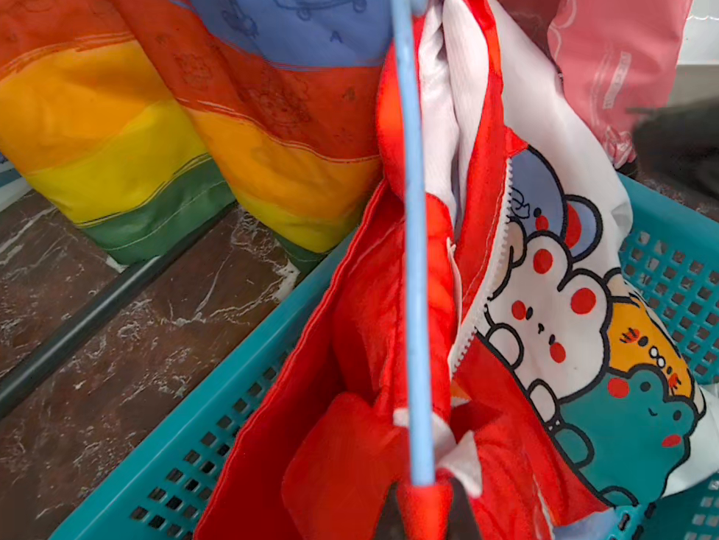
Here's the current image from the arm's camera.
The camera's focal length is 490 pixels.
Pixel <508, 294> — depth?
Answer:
about 10.8 in
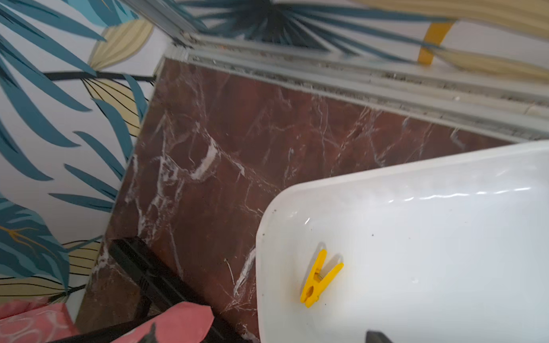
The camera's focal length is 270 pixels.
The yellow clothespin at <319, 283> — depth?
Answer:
about 10.2 in
